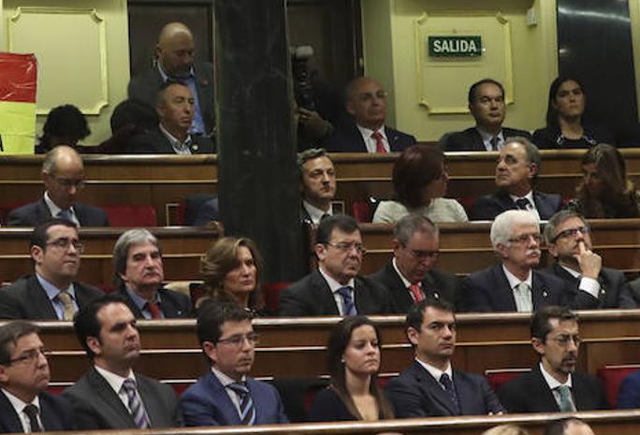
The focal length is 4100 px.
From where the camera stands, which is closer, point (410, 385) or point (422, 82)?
point (410, 385)

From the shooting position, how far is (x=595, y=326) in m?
11.6

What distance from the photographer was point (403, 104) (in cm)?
1829

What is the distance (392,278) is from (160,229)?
48.6 inches

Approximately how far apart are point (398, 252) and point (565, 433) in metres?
2.61

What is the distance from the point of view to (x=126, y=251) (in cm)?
1074

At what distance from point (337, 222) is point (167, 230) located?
1.43 m

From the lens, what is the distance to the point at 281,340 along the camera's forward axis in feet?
35.8

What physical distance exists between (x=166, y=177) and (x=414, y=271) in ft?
9.67

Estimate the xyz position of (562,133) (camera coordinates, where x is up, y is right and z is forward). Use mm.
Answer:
(332, 956, 16169)

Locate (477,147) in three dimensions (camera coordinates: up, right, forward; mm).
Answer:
(266, 597, 15555)

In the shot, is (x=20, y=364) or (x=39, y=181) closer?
(x=20, y=364)

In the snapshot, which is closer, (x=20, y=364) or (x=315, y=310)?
(x=20, y=364)

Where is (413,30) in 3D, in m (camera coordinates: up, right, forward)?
(0.84, 0.42, 18.47)

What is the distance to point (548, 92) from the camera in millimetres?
18060

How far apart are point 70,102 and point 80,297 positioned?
21.8 ft

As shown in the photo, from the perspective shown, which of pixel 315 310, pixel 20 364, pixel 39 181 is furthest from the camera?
pixel 39 181

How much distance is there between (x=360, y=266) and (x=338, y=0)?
22.9ft

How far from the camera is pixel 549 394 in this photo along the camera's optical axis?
35.0 feet

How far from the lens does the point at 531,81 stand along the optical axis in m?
18.7

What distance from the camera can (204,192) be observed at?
14.5m

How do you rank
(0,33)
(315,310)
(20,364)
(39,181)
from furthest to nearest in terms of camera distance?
(0,33)
(39,181)
(315,310)
(20,364)

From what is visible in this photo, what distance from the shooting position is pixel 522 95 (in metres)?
18.7
